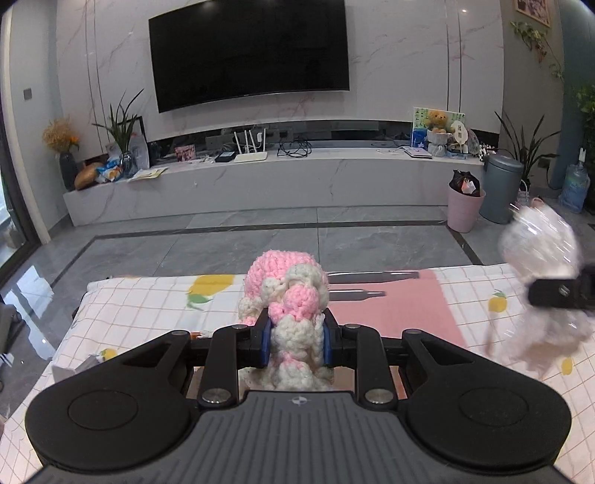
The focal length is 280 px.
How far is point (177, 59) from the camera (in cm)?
123.7
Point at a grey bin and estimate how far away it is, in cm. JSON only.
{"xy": [500, 190], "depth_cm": 125.9}
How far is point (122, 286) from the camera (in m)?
0.47
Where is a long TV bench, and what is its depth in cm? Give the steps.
Pixel: (260, 186)
Endpoints: (271, 154), (274, 208)
Size in the image = √((274 - 271)² + (208 - 154)²) = 54 px
Physical size ≈ 31.2 cm
Distance = focal length · physical size / size in the image = 280 · 31.2 / 54 = 161.8 cm
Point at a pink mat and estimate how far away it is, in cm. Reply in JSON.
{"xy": [402, 305], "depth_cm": 40.4}
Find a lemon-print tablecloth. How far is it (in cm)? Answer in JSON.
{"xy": [149, 298], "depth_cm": 44.4}
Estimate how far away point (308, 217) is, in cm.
150.1
